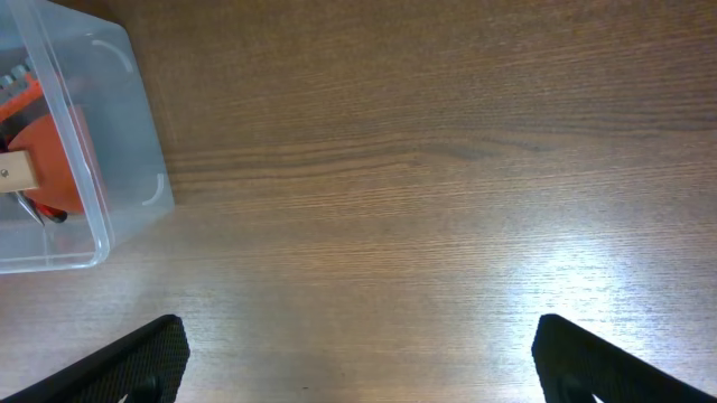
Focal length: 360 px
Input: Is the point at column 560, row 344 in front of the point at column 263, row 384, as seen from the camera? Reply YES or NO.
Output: YES
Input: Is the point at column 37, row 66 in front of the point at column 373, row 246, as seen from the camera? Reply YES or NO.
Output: YES
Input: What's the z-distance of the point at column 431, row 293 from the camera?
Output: 0.328 metres
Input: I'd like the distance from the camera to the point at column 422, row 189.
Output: 0.302 metres
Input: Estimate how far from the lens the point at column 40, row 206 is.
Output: 0.346 metres
